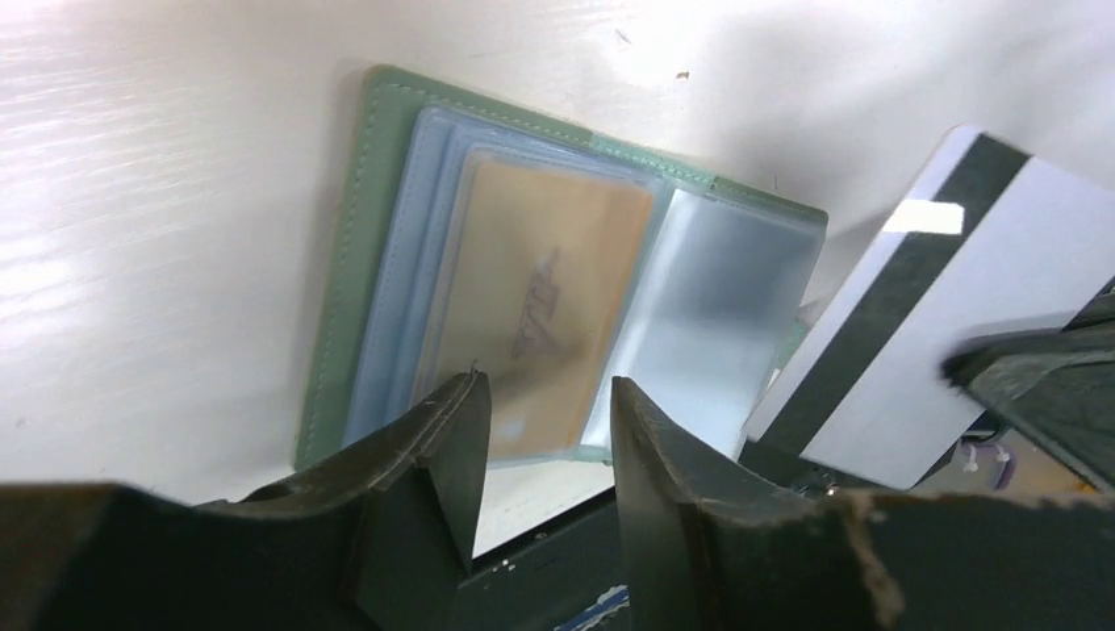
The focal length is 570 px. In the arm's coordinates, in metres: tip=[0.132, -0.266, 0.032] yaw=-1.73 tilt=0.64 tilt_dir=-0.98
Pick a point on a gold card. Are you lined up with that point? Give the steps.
Gold card: at (555, 222)
Where the gripper would land if it went straight down: (516, 351)
Error right in the image ≈ 0.013 m
Error up in the image ≈ 0.037 m
Image right, in the arm's axes = (cos(yaw), sin(yaw)) = (cos(-1.73), sin(-1.73)) = (-0.159, -0.987)
Image up, in the arm's axes = (-sin(yaw), cos(yaw)) = (0.987, -0.159)
Move = error right × image right + error up × image up = 0.013 × (-0.159, -0.987) + 0.037 × (0.987, -0.159) = (0.034, -0.019) m
Target = tip + move = (0.132, -0.266) + (0.034, -0.019) = (0.166, -0.285) m
Distance to move = √(0.034² + (-0.019)²) = 0.039 m
Lined up (within 0.02 m)? 0.039 ≥ 0.02, so no
